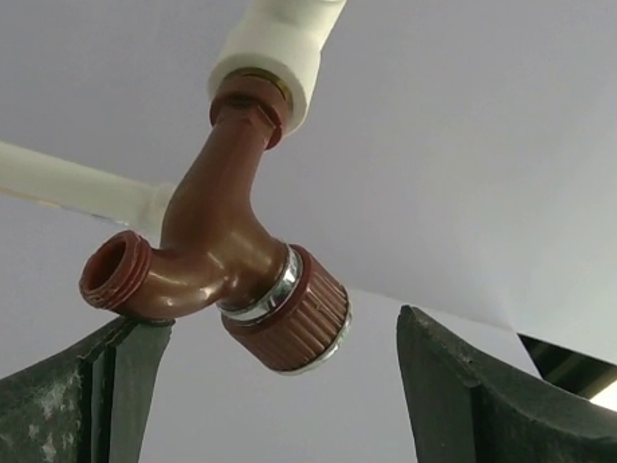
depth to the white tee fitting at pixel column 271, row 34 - 19.0 centimetres
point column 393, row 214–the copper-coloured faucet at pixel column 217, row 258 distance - 55.8 centimetres
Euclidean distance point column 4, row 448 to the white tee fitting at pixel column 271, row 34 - 15.9 centimetres
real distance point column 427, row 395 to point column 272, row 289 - 6.0 centimetres
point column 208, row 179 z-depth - 15.6 centimetres
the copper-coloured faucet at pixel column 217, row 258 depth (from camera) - 14.4 centimetres
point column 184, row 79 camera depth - 56.8 centimetres
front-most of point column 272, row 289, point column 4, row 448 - point column 4, row 448
